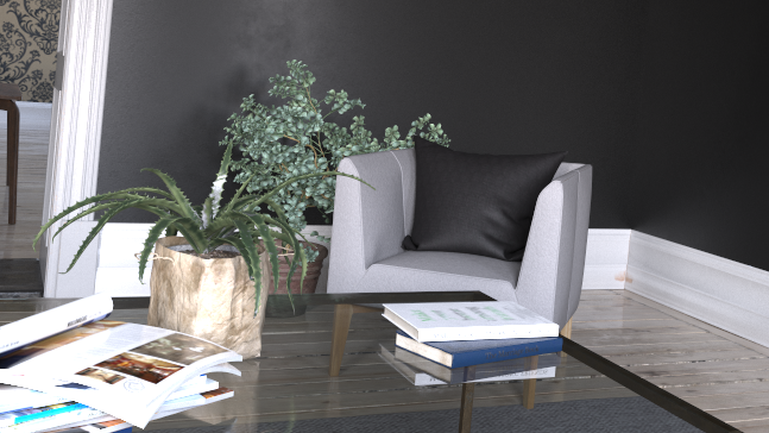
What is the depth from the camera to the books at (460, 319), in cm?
219.7
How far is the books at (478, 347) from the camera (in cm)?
213.6
